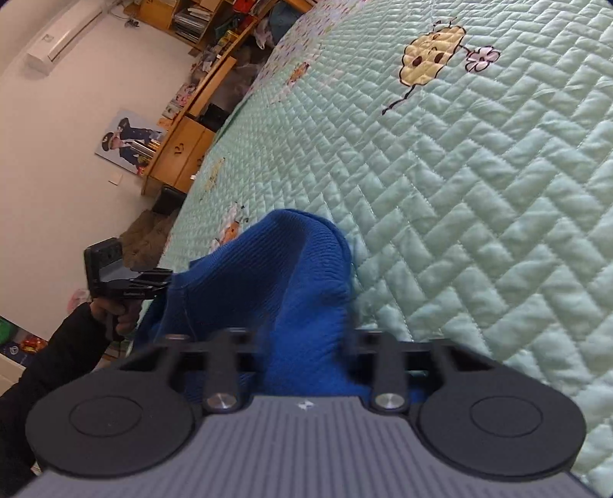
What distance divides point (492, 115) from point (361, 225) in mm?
102

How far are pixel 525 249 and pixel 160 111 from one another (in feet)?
7.679

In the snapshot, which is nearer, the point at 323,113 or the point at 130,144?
the point at 323,113

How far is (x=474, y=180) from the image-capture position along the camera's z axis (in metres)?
0.115

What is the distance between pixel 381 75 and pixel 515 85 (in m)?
0.149

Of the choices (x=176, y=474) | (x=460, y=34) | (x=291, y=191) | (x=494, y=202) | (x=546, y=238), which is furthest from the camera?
(x=291, y=191)

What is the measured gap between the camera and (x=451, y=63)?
6.11 inches

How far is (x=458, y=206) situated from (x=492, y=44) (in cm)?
13.6

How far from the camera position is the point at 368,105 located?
221 millimetres

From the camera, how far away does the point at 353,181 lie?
19.2 cm

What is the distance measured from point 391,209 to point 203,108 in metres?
1.715

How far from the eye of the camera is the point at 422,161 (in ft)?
0.485

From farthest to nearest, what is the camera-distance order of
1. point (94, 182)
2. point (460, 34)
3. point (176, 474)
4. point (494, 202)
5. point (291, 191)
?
point (94, 182)
point (291, 191)
point (460, 34)
point (494, 202)
point (176, 474)

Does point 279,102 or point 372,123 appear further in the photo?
point 279,102

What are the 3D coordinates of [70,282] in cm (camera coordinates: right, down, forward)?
(-161.3, 22.3, 144.5)

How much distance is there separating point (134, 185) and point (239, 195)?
1.767m

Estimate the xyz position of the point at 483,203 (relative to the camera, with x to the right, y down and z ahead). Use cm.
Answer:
(7.8, -2.0, 10.7)

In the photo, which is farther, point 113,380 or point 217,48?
point 217,48

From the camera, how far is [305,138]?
299 millimetres

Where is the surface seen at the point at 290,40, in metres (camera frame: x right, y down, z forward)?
(-0.061, -0.819, 0.897)

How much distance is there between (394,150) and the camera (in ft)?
0.561

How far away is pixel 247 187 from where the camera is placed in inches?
15.22

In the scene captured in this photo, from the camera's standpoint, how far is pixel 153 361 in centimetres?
7.4
